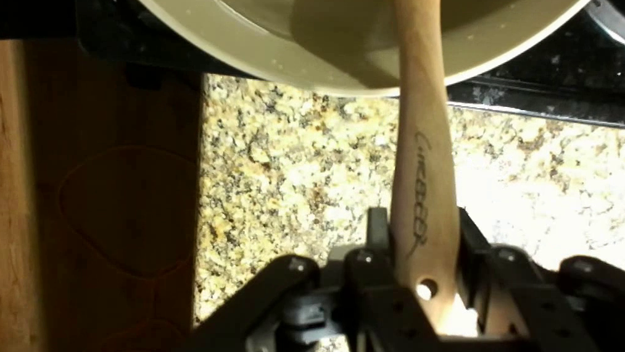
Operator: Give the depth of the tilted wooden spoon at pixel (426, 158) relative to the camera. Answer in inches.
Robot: That's 6.0 in.
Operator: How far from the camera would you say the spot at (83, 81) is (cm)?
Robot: Maybe 119.7 cm.
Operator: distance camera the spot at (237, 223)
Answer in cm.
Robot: 40.2 cm or so.
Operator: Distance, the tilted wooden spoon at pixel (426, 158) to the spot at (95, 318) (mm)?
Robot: Just about 1521 mm.
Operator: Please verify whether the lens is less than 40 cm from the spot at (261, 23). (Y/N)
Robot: Y.
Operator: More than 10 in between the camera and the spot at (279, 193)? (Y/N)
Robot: Y.
